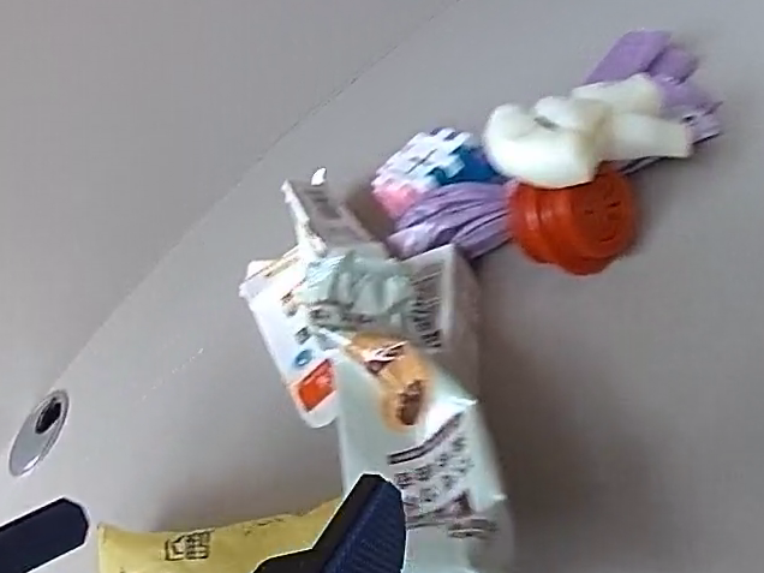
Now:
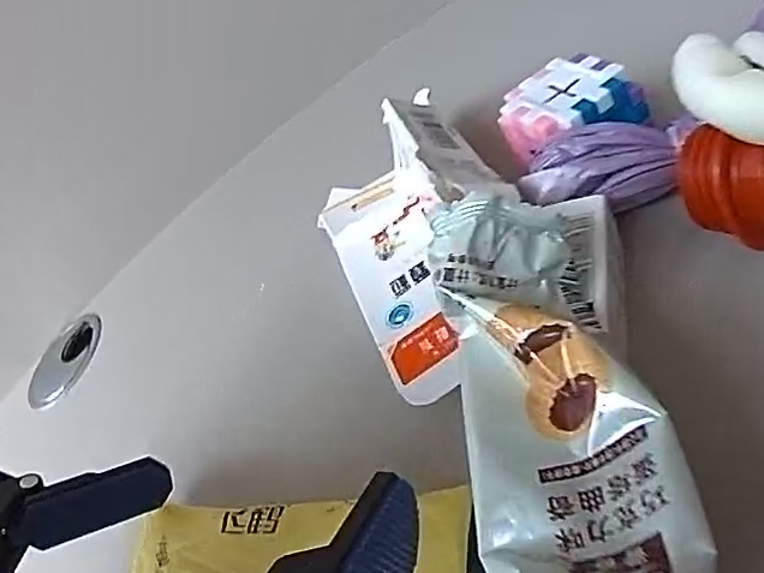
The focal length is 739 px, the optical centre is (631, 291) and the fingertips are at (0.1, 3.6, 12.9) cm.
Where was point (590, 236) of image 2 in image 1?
[439, 278]
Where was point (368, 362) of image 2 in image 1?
[282, 400]
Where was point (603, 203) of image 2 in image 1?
[453, 251]
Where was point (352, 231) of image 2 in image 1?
[265, 295]
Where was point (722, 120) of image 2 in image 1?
[520, 173]
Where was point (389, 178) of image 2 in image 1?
[295, 249]
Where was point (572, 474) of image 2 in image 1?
[412, 456]
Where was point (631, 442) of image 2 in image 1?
[451, 427]
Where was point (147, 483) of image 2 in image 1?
[65, 521]
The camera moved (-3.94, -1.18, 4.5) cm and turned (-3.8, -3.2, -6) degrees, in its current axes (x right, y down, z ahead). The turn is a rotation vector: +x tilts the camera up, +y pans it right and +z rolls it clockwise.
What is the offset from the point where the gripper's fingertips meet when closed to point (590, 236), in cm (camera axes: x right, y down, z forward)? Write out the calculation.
Match in image 1: (439, 278)
Lens distortion: small
Without the rotation = (439, 278) rotated by (3.8, 3.2, 6) degrees = (487, 212)
Shift in x = 487 − 590 = -103 px
Pixels from centre = 487 − 631 = -144 px
Depth = (focal length × move right − pixels from centre × move ahead) ÷ shift = (739 × (-3.94) − (-144) × 4.5) ÷ (-103) = (-2911.66 − (-648)) ÷ (-103) = -2263.66 ÷ (-103) = 22.0 cm
Right of the camera = (x − centre x) × depth ÷ focal length = (590 − 631) × 22.0 ÷ 739 = -1.2 cm
Down from the camera = (y − centre y) × depth ÷ focal length = (236 − 291) × 22.0 ÷ 739 = -1.6 cm
From the fingertips = (right, down, depth) − fingertips = (-1.2, -1.6, 22.0) − (0.1, 3.6, 12.9) = (-1.3, -5.2, 9.1) cm
Between the fingers? no
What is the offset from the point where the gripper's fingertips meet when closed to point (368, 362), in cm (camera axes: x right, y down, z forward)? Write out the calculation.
Match in image 1: (282, 400)
Lens distortion: too large to triangulate
Estimated depth ≈ 24.2 cm
Right of the camera ≈ -9.1 cm
Down from the camera ≈ 2.4 cm
From the fingertips = (right, down, depth) − fingertips = (-9.1, 2.4, 24.2) − (0.1, 3.6, 12.9) = (-9.2, -1.2, 11.3) cm
Between the fingers? no
